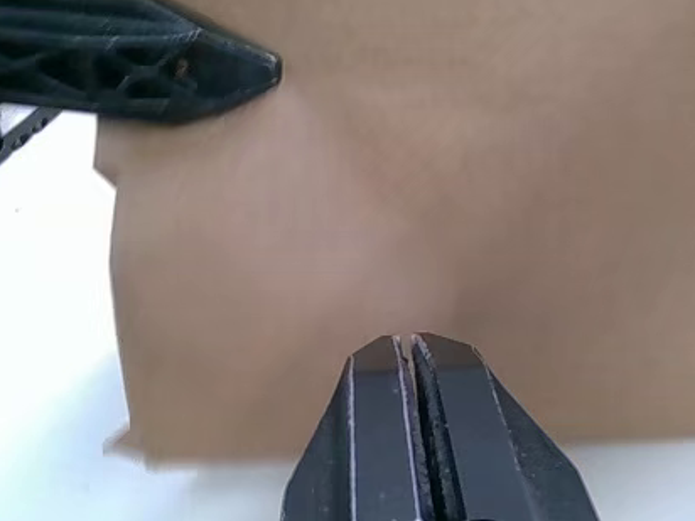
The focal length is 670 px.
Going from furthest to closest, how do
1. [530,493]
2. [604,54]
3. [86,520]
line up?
[86,520], [604,54], [530,493]

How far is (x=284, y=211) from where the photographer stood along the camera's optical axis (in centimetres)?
14.0

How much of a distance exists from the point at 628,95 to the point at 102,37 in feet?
0.337

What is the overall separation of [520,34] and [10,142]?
122 mm

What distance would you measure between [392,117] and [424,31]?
1.6cm

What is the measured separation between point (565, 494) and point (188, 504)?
0.130 m

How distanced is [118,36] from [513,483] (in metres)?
0.119

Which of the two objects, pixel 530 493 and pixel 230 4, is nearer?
pixel 530 493

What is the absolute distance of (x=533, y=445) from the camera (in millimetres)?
68

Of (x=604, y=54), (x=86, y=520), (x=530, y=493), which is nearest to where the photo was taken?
(x=530, y=493)

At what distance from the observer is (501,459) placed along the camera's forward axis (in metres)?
0.065

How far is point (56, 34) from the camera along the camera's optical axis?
0.141 metres

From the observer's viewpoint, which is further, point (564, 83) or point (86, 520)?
point (86, 520)

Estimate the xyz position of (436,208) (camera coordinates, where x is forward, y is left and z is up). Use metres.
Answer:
(0.129, -0.017, 0.010)

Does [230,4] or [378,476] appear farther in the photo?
[230,4]

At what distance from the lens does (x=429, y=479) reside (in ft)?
0.219

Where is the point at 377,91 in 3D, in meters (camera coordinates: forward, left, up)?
(0.124, -0.005, 0.031)

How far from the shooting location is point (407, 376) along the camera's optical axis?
80mm

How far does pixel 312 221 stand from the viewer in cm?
13.9

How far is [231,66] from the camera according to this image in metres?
0.128

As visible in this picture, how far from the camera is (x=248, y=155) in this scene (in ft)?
0.449

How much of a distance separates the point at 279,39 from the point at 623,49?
0.061m

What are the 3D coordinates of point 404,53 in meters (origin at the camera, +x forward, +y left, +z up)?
(0.121, -0.010, 0.037)
